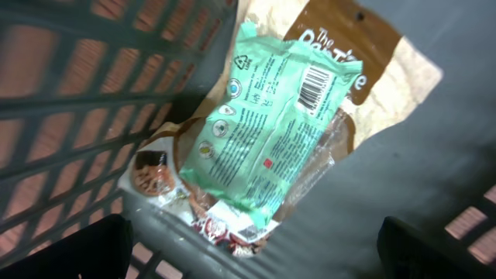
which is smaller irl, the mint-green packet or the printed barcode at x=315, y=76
The printed barcode.
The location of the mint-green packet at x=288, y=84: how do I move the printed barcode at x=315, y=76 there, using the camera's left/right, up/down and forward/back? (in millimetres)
Left 17 millimeters, down 5 millimeters and forward 1 millimeter.
